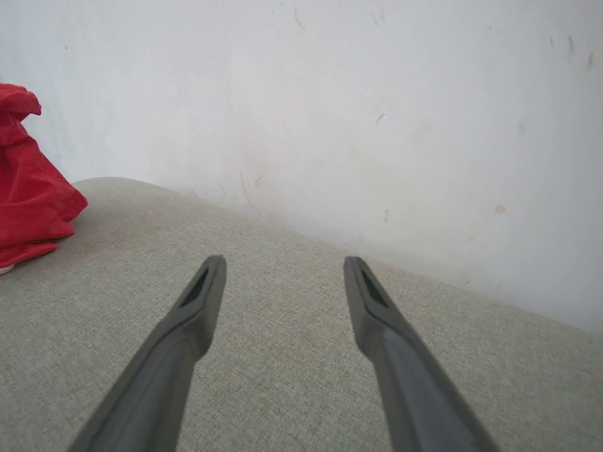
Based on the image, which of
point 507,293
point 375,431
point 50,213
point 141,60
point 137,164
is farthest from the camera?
point 137,164

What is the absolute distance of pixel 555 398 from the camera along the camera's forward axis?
18.1 centimetres

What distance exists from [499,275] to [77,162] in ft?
3.659

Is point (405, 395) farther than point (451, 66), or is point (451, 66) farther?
point (451, 66)

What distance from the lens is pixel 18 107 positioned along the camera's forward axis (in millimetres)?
301

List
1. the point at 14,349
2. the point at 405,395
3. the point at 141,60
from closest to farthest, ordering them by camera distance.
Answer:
1. the point at 405,395
2. the point at 14,349
3. the point at 141,60

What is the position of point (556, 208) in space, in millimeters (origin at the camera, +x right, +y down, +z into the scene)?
(260, -18, 322)

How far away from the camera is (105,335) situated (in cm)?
21.0

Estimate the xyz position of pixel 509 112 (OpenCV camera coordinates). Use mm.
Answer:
(201, -110, 312)

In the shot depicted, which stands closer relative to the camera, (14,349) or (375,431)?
(375,431)

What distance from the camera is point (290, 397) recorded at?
0.175 meters

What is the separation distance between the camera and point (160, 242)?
0.331 meters

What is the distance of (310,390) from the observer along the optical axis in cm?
18.0

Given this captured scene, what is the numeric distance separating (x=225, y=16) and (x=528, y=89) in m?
0.382

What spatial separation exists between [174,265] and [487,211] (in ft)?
1.129

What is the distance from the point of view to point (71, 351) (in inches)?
7.75

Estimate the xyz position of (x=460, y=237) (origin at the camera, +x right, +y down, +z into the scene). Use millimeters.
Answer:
(196, 15, 389)

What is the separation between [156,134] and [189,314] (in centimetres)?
66.1

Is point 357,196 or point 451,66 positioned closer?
point 451,66

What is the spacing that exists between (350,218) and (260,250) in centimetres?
18.7

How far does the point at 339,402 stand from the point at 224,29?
1.597 feet

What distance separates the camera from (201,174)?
62.3 cm

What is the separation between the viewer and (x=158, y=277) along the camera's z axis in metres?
0.272
